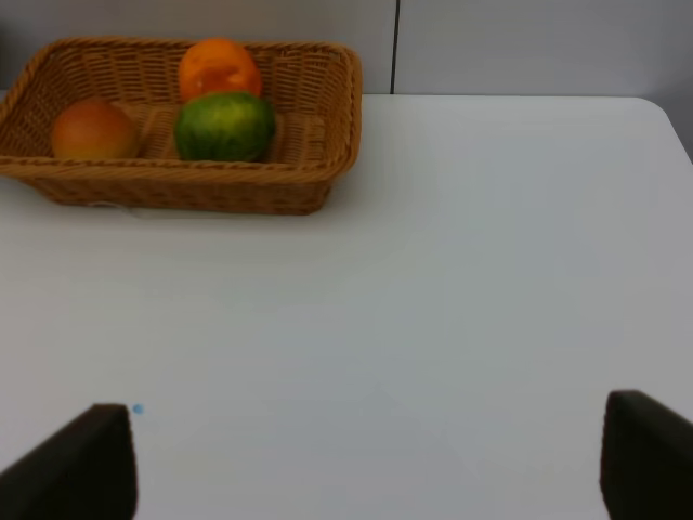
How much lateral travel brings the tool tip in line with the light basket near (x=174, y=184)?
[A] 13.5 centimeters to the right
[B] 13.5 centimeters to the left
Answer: B
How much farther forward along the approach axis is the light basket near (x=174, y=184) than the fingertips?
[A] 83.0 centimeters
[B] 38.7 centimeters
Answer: B
